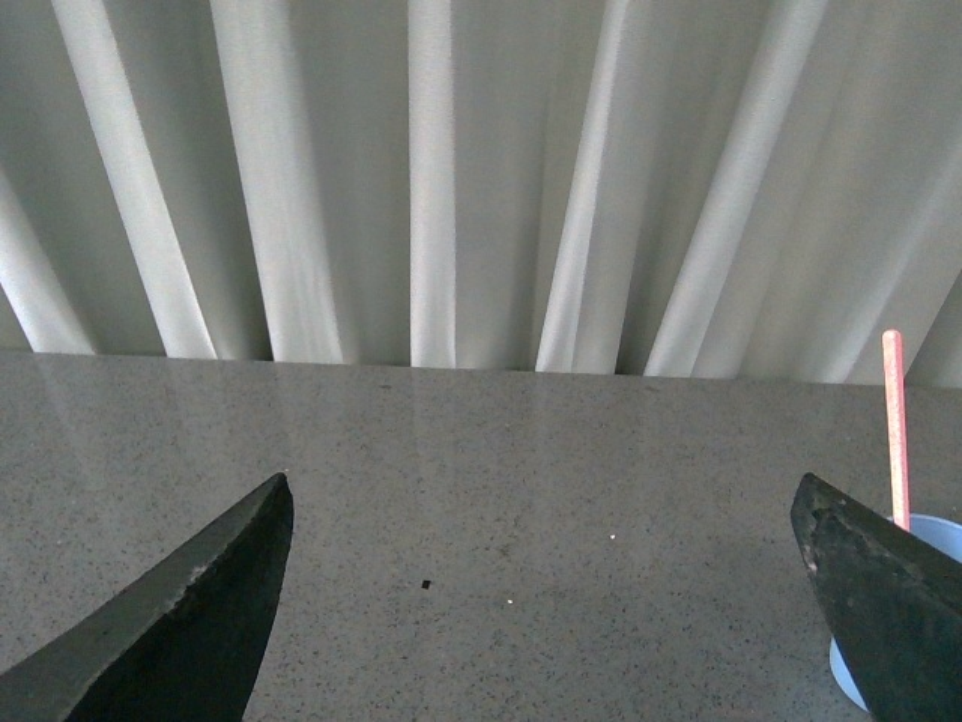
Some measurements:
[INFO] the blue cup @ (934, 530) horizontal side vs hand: right
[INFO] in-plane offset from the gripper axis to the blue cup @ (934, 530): right: 0.244 m and down: 0.174 m
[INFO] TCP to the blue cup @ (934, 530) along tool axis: 0.165 m
